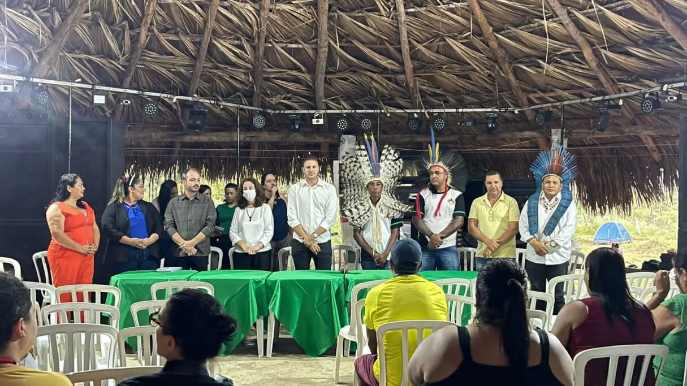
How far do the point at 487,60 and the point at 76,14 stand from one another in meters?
4.82

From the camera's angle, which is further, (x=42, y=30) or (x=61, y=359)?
(x=42, y=30)

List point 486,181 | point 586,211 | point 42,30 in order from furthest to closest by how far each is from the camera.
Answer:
1. point 586,211
2. point 42,30
3. point 486,181

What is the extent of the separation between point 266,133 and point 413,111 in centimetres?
217

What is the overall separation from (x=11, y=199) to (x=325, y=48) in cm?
396

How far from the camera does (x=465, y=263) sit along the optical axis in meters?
6.43

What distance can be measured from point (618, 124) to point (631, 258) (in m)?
3.48

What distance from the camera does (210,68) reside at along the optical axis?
8.68 m

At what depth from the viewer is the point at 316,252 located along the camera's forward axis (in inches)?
231

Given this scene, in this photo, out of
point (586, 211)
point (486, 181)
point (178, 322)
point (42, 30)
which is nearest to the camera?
point (178, 322)

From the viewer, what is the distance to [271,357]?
5.03m

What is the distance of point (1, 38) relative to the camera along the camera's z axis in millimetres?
7551

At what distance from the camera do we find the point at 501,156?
10.3m

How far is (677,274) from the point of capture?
9.55ft

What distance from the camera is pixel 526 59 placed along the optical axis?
8094 millimetres

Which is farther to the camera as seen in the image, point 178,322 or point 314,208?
point 314,208

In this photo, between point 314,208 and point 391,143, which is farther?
point 391,143

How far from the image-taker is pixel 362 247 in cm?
602

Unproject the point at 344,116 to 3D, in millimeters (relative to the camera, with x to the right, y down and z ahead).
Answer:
(8, -1087, 9461)

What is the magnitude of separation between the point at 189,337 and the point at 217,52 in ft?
23.4

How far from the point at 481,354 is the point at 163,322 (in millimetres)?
961

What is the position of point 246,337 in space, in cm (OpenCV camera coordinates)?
(-82, 122, 562)

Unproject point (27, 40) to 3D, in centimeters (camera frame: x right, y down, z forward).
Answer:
(-361, -175, 760)
